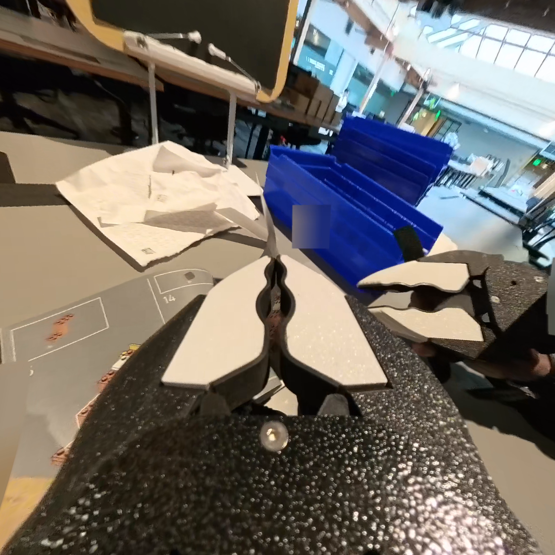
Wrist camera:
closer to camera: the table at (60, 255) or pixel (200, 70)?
table at (60, 255)
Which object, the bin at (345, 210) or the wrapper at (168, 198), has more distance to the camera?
bin
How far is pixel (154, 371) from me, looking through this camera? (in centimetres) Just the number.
6.6
